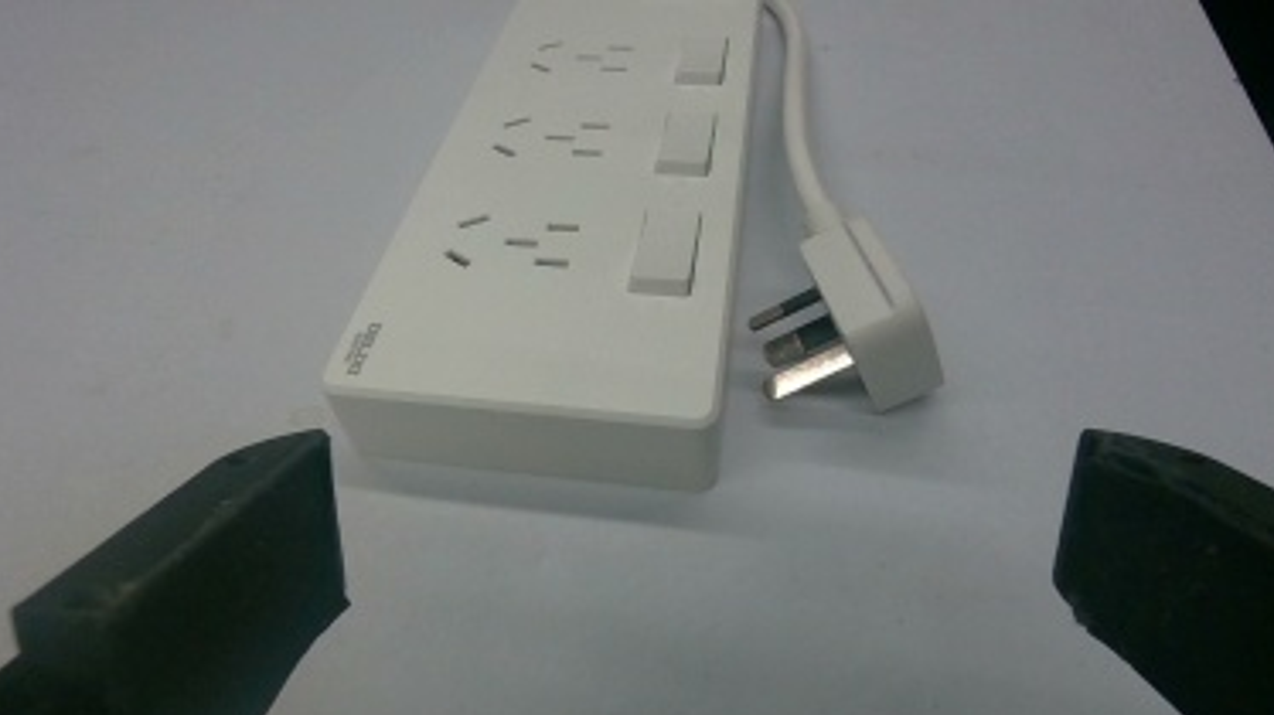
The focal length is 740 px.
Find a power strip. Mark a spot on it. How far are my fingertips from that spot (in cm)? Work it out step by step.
Where the fingertips would meet: at (683, 464), depth ≈ 11.2 cm
Power strip: at (529, 359), depth ≈ 15.8 cm
Forward = object depth - fingertip depth = 15.8 - 11.2 = 4.6 cm
Right of the fingertips ≈ -2.9 cm
Down from the fingertips ≈ -1.9 cm
Total distance = sqrt(forward^2 + right^2 + down^2) = sqrt(4.6^2 + (-2.9)^2 + (-1.9)^2) = 5.8 cm
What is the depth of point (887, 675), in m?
0.138
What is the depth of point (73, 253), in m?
0.227
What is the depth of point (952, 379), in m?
0.179
